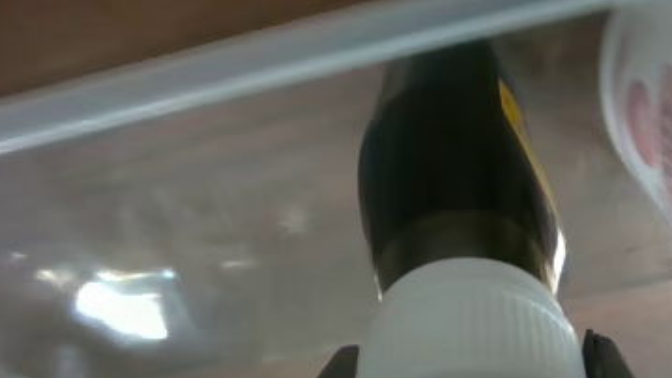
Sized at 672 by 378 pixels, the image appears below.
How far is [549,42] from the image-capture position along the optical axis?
0.172 m

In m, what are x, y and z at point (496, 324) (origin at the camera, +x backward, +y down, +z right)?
(-0.072, 0.016, 0.020)

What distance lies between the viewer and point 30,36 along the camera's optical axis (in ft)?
0.670

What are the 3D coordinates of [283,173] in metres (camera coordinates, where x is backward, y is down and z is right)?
(-0.207, -0.005, -0.016)

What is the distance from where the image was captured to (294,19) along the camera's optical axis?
0.185 metres

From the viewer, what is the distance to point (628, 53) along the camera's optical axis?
144mm

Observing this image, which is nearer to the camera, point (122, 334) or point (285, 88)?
point (285, 88)

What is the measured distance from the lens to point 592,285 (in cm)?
20.3

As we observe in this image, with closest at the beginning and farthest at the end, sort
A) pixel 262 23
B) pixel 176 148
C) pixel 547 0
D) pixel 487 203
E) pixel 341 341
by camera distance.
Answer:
pixel 487 203 < pixel 547 0 < pixel 262 23 < pixel 176 148 < pixel 341 341

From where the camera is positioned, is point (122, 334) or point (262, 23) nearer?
point (262, 23)

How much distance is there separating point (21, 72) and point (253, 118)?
0.248ft

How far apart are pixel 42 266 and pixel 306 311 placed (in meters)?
0.097

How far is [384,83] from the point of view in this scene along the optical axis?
17.7 centimetres

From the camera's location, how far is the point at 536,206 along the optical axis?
10.0cm

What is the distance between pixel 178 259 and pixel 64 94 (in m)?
0.067

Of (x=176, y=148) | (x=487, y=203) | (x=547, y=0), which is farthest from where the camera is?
(x=176, y=148)

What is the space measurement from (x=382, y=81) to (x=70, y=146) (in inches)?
4.27

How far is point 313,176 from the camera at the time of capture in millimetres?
205

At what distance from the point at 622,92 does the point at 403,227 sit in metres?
0.087

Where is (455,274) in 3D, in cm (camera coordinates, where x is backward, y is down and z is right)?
(-7.9, 1.1, 1.6)

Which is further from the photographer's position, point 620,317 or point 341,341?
point 341,341

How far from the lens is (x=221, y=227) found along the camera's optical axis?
220 millimetres
